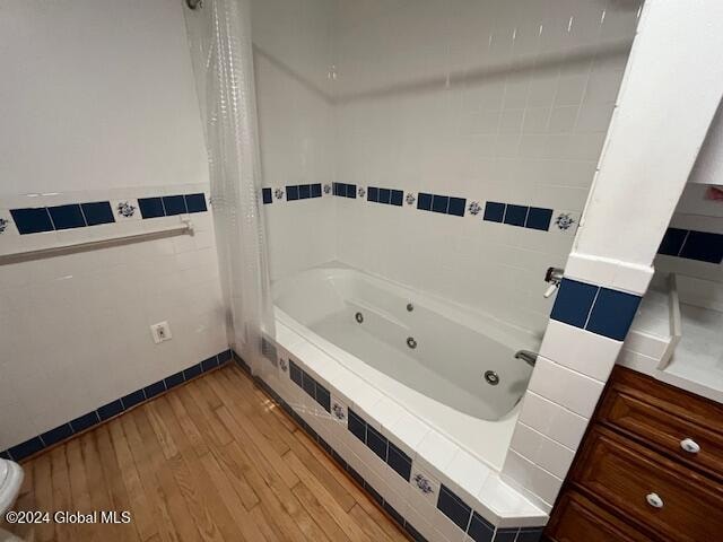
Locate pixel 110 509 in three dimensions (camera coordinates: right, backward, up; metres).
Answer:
(-0.91, -1.07, -0.86)

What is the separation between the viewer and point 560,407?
2.22ft

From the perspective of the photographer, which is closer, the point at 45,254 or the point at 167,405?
the point at 45,254

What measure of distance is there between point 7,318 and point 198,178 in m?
0.85

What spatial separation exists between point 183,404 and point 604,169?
72.9 inches

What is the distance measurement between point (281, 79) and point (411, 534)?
2.12 m

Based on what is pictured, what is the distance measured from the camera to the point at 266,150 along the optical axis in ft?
5.38

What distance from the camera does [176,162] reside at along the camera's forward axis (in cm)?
130

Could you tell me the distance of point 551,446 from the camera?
714 mm

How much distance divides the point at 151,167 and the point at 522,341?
5.87 ft

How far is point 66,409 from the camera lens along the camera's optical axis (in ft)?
4.15

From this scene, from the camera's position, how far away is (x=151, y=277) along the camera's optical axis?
53.3 inches

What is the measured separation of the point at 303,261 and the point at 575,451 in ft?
5.50

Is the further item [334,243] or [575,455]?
[334,243]

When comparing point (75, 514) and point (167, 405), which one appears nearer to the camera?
point (75, 514)

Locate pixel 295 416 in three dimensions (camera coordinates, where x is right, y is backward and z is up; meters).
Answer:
(-0.31, -1.40, -0.69)

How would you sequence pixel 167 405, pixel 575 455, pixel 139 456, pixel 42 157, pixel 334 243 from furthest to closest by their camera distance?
pixel 334 243 → pixel 167 405 → pixel 139 456 → pixel 42 157 → pixel 575 455

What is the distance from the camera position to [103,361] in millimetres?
1314

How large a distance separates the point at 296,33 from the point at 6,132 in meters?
1.32

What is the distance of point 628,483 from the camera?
706 mm

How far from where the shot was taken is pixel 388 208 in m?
1.75

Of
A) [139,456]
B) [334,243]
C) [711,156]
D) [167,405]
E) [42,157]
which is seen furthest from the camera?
[334,243]

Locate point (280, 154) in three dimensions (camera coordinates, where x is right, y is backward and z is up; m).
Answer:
(-0.47, -1.70, 0.67)
